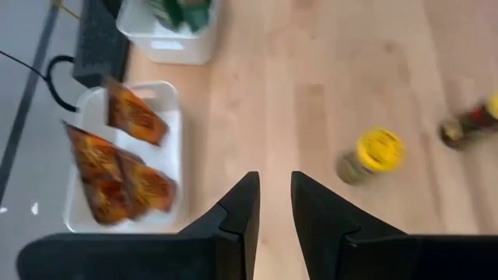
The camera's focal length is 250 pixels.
To be in line with the carried yellow-lidded jar @ <376, 158>, the fingertips should slide 0.123 m right.
To reach the tray @ <161, 156>, the hand has to go left.
The orange foil packet @ <132, 117> lies ahead of the gripper tips, along the gripper axis, by 0.234 m.
The gripper's remaining advance to be level with the carried yellow-lidded jar @ <376, 158> is 0.150 m.
